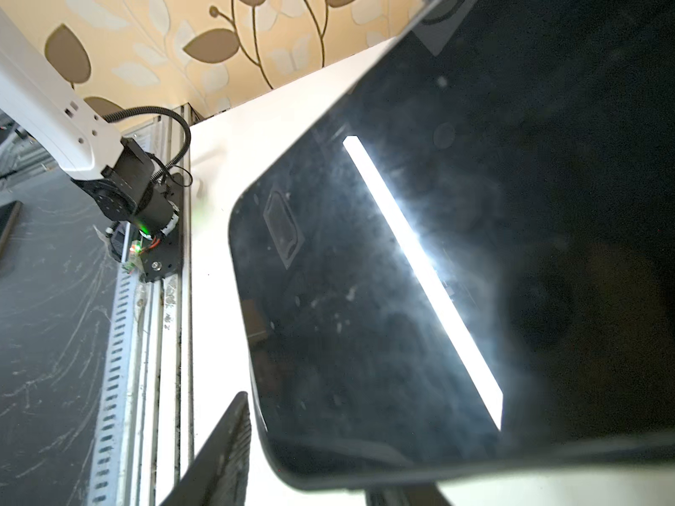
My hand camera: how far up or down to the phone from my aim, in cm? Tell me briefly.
6.5cm up in the tool frame.
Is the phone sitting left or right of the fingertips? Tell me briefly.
Right, that's it.
